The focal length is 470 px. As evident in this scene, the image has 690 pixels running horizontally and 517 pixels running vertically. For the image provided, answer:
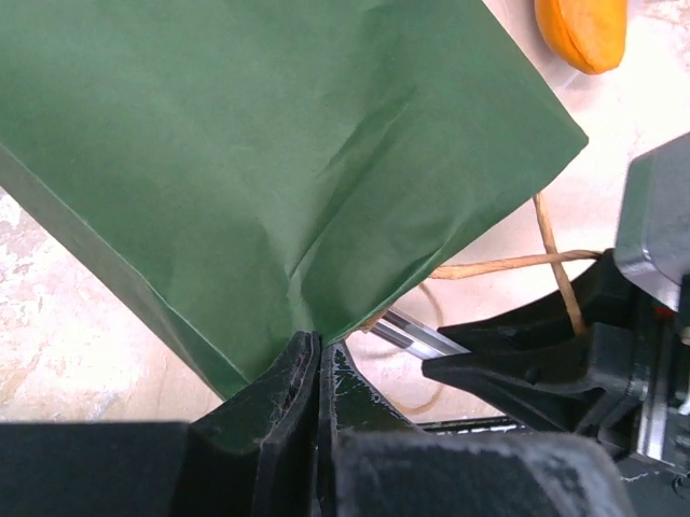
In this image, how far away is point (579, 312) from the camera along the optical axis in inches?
7.13

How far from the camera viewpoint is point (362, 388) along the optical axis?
0.312 feet

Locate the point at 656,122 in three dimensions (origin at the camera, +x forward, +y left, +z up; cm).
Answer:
(42.1, -28.4, 12.5)

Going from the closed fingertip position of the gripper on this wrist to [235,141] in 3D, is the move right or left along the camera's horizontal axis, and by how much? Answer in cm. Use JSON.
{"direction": "left", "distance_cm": 3.6}

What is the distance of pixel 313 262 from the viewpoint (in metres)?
0.180

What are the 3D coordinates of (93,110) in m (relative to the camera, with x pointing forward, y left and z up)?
(0.177, 0.096, 0.057)

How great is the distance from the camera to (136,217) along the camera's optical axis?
0.570 ft

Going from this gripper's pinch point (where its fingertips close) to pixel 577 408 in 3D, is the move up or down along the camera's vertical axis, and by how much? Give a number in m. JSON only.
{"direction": "down", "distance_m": 0.036}

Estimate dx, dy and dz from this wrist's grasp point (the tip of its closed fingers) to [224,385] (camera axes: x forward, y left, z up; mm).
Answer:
(24, 37, -22)

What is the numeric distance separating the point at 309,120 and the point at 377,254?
62 mm

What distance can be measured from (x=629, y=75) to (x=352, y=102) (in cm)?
34.0

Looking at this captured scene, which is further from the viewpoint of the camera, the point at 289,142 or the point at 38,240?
the point at 38,240

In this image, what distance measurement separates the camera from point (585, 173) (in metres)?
0.406

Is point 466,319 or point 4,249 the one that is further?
point 466,319

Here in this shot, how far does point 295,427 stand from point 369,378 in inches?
11.70

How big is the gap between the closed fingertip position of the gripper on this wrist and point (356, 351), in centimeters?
22.0

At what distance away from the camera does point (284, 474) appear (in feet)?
0.212

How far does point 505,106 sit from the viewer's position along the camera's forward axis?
0.207 metres

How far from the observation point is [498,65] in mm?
209

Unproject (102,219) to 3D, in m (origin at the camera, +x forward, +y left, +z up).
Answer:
(0.173, 0.091, 0.015)

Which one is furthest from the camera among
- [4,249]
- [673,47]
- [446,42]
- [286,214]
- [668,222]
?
[673,47]

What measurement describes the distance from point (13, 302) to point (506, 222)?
365 mm

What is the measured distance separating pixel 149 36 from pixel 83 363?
0.225m

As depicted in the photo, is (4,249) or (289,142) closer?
(289,142)

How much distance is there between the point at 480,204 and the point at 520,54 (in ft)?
0.244

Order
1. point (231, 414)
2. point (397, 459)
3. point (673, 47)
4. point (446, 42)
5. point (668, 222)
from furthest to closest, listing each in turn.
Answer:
point (673, 47) → point (446, 42) → point (668, 222) → point (231, 414) → point (397, 459)

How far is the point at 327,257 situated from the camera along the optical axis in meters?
0.182
